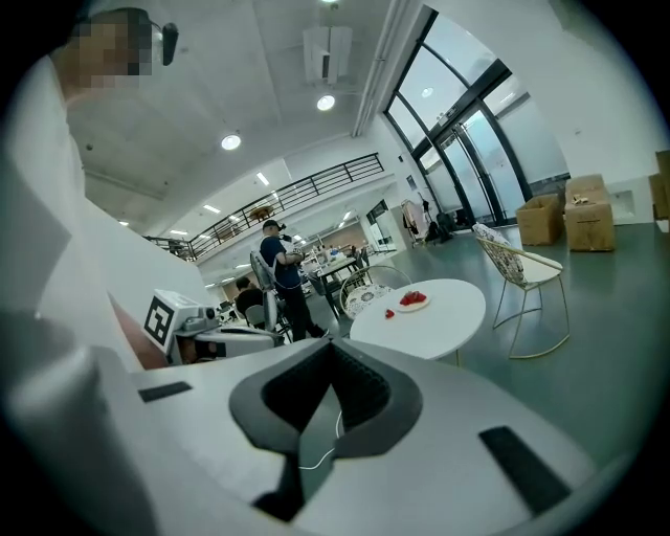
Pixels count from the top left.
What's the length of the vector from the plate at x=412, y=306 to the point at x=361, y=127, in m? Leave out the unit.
6.35
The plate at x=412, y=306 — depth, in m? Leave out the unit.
0.55
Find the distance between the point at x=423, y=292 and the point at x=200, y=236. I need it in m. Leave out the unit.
6.80
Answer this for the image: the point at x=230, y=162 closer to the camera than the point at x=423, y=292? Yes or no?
no
